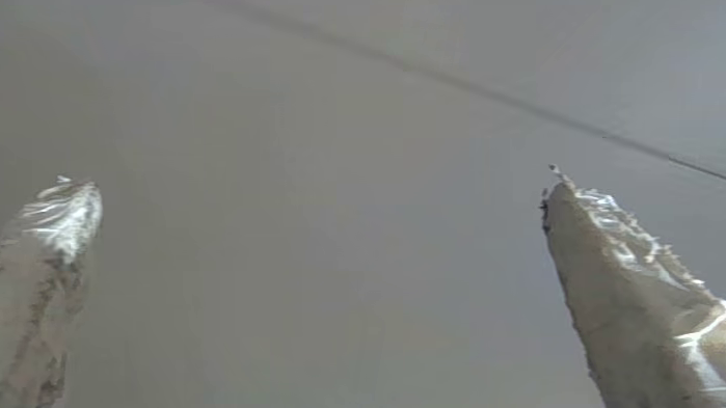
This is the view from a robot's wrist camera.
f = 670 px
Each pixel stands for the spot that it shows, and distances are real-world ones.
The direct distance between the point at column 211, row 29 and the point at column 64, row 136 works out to 17.2 centimetres.
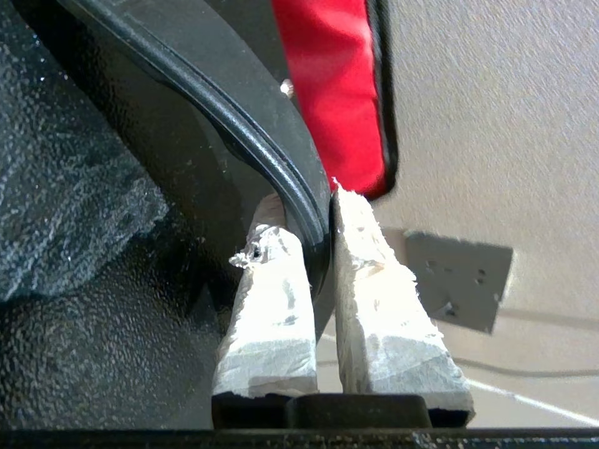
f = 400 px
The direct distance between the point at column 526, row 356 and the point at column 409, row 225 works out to 25.6 centimetres.
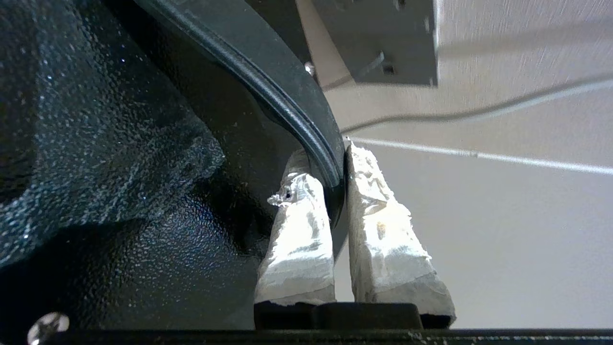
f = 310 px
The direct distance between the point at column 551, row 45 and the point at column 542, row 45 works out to 0.6 centimetres.
